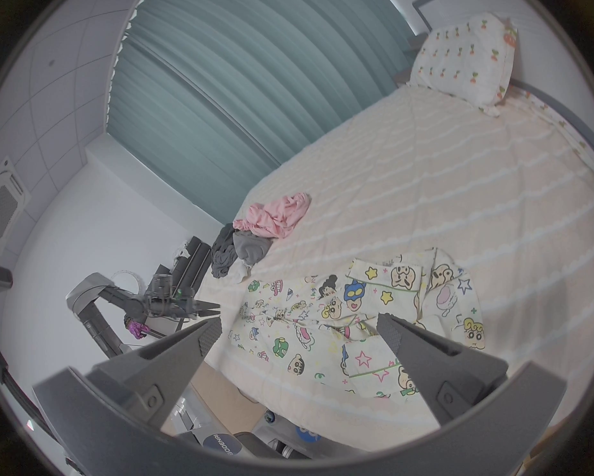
point-to-point distance the surface at (296, 83)–the surface at (393, 112): 92.3 cm
range the surface at (384, 376) to the surface at (251, 165): 196.8 cm
Distance (the surface at (151, 268), the surface at (310, 384)): 270.8 cm
nearest to cam (the surface at (310, 384)|the surface at (151, 268)): the surface at (310, 384)
camera range to the surface at (148, 211): 193.5 cm
the surface at (384, 376) range from camera: 17.5 cm
